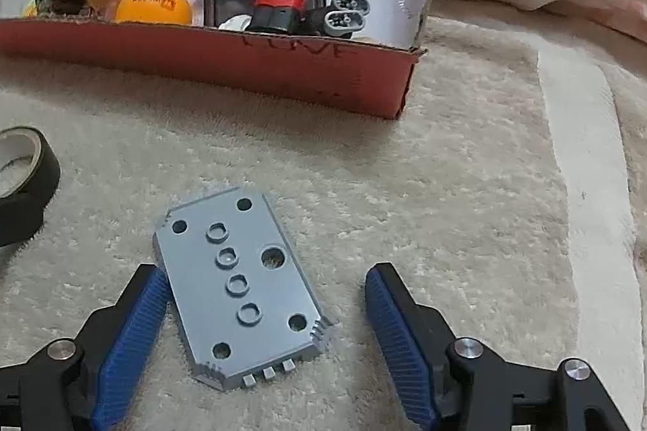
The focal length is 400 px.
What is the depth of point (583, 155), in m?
0.145
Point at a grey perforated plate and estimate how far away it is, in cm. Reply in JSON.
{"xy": [251, 315], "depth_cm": 11.0}
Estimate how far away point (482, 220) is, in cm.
13.2
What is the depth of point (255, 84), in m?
0.175
